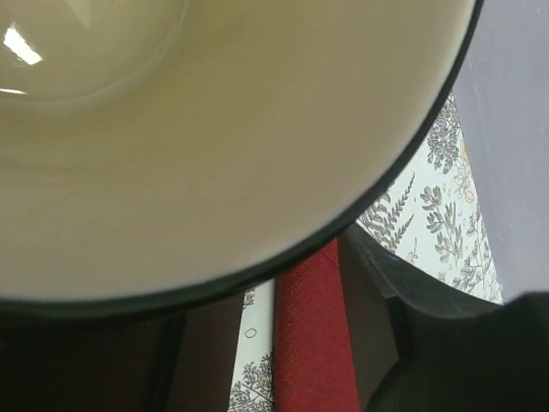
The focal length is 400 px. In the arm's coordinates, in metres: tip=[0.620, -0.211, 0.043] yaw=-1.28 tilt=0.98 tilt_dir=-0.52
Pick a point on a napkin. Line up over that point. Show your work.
Napkin: pixel (309, 346)
Going straight down, the gripper lands at: (266, 216)
Error right in the image ≈ 0.028 m
Error up in the image ≈ -0.078 m
Image right, in the arm's axes = (cos(yaw), sin(yaw)) = (cos(-1.28), sin(-1.28)) = (0.287, -0.958)
Image up, in the arm's axes = (-sin(yaw), cos(yaw)) = (0.958, 0.287)
Move = error right × image right + error up × image up = 0.028 × (0.287, -0.958) + (-0.078) × (0.958, 0.287) = (-0.067, -0.049) m
Target = tip + move = (0.620, -0.211) + (-0.067, -0.049) = (0.553, -0.260) m
Length of the move = √((-0.067)² + (-0.049)²) = 0.083 m
Lined up to begin with (within 0.02 m)? 0.083 ≥ 0.02, so no
